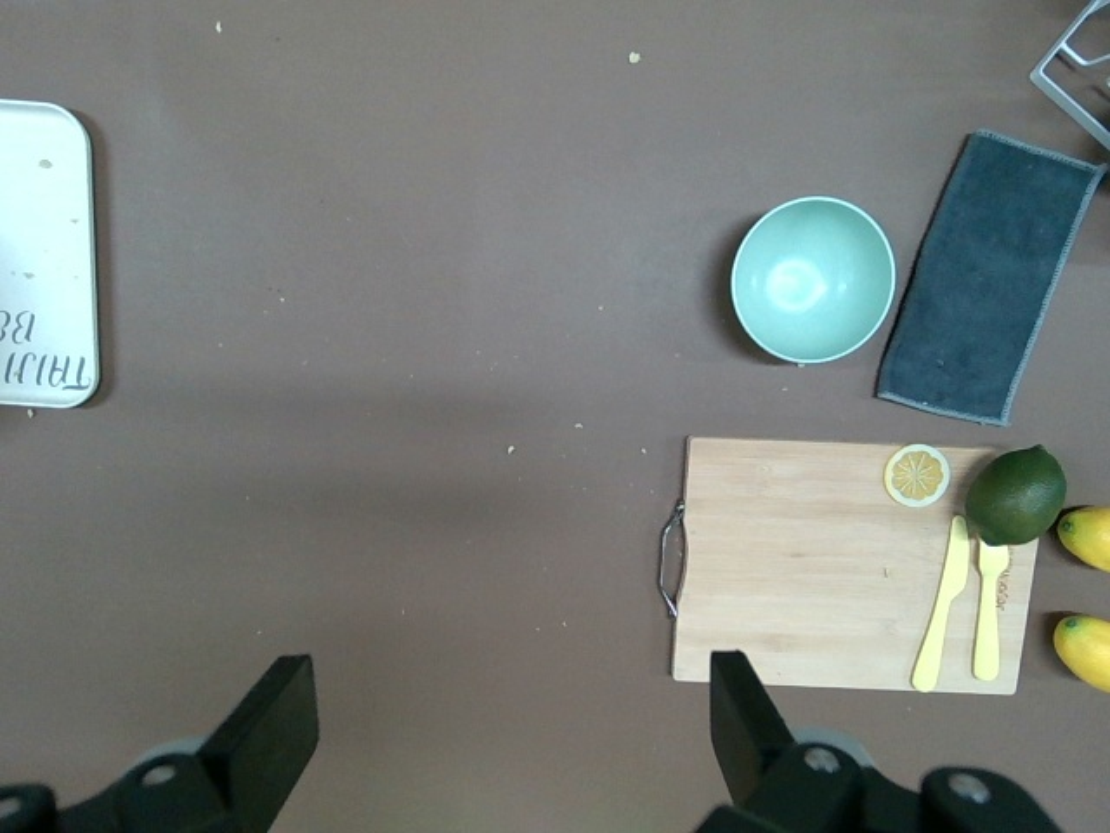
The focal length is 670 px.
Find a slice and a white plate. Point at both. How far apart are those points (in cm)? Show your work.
Slice: at (914, 478), depth ~ 60.3 cm
White plate: at (47, 250), depth ~ 59.9 cm
Gap in the image plane ~ 80.9 cm
Depth gap = 60.3 - 59.9 = 0.4 cm
Distance = sqrt(gap in the image plane**2 + depth gap**2) = sqrt(80.9**2 + 0.4**2) = 80.9 cm
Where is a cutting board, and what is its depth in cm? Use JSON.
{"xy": [810, 571], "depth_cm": 62.0}
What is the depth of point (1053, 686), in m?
0.642
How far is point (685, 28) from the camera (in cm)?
56.4
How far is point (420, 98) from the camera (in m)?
0.577
